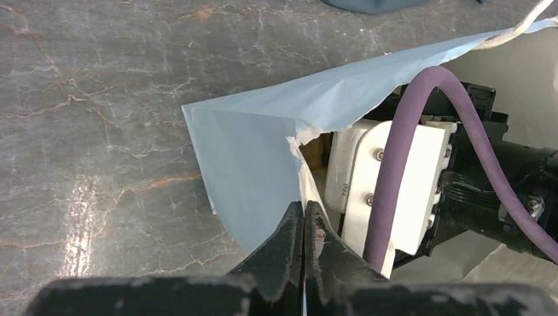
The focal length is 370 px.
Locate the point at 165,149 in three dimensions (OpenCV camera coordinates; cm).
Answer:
(-10.8, -0.8, 36.7)

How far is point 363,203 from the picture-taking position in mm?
156

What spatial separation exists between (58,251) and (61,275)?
0.81 inches

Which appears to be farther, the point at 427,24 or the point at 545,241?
the point at 427,24

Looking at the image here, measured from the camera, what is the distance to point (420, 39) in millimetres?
489

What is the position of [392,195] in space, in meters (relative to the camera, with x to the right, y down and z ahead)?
(0.037, 0.012, 0.117)

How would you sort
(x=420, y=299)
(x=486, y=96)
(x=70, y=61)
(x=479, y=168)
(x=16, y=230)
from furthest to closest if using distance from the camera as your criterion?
(x=70, y=61)
(x=16, y=230)
(x=486, y=96)
(x=479, y=168)
(x=420, y=299)

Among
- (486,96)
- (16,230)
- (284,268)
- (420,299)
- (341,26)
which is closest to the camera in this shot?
(420,299)

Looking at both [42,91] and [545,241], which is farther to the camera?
[42,91]

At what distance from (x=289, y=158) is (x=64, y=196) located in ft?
0.879

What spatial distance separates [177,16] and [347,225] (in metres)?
0.312

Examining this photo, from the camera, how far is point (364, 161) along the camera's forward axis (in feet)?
0.495

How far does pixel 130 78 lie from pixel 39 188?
4.90 inches

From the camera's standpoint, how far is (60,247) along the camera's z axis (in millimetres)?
330

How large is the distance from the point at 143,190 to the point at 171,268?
7.8 centimetres

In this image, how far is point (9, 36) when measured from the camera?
13.11 inches

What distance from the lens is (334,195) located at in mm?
159

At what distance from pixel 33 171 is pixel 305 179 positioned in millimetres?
289

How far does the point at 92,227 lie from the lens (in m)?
0.340

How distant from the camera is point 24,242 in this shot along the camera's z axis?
12.70 inches

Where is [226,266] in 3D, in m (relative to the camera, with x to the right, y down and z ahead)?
(-0.052, 0.109, 0.376)

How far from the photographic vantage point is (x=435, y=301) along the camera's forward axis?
3.1cm

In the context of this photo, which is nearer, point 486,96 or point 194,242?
point 486,96
